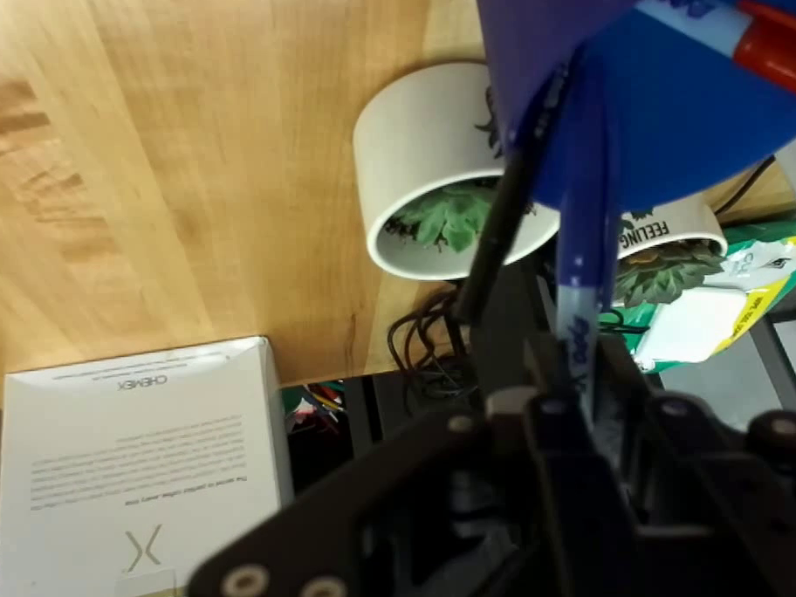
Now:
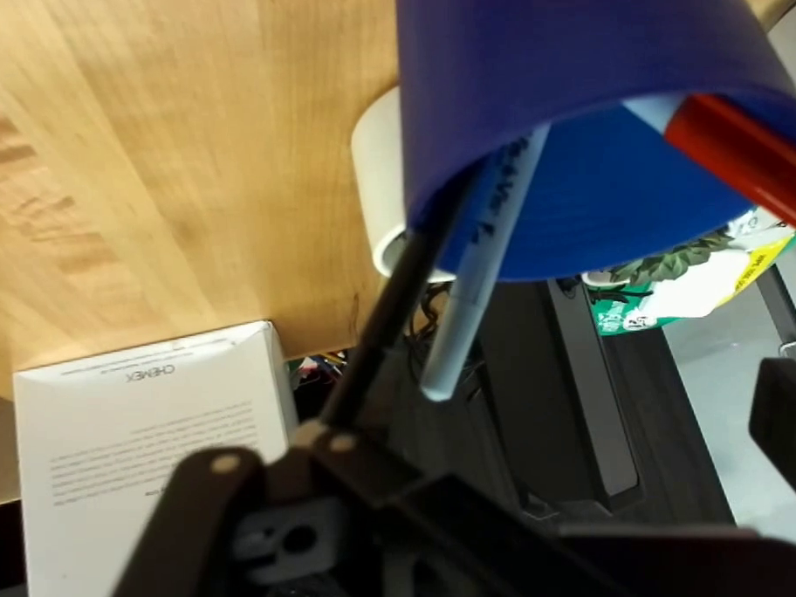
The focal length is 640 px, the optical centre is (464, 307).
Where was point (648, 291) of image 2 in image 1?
[644, 326]
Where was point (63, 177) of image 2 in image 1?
[73, 152]
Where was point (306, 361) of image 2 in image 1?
[302, 404]
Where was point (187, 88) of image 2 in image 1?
[198, 64]
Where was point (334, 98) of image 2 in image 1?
[339, 87]
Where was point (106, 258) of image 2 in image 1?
[109, 248]
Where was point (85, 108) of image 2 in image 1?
[100, 77]
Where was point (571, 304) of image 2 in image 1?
hidden
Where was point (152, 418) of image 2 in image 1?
[139, 427]
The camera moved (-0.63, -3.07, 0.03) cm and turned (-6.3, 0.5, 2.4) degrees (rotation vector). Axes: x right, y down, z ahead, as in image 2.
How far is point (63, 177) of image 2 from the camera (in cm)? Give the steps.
In image 1: (73, 152)
Lens distortion: small
With the camera's turn undone = (73, 152) rotated by (6.3, -0.5, -2.4) degrees = (45, 92)
Parallax in y = 92 - 177 = -85 px
Pixels from centre = 92 - 307 = -215 px
Depth = (focal length × move down - pixels from centre × move ahead) / parallax = (640 × (-3.07) - (-215) × 0.03) / (-85) = (-1964.8 - (-6.45)) / (-85) = -1958.35 / (-85) = 23.0 cm
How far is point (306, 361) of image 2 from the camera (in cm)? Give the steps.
In image 1: (302, 404)
Lens distortion: small
With the camera's turn undone = (302, 404) rotated by (6.3, -0.5, -2.4) degrees = (301, 340)
Parallax in y = 340 - 361 = -21 px
Pixels from centre = 340 - 307 = 33 px
Depth = (focal length × move down - pixels from centre × move ahead) / parallax = (640 × (-3.07) - 33 × 0.03) / (-21) = (-1964.8 - 0.99) / (-21) = -1965.79 / (-21) = 93.6 cm
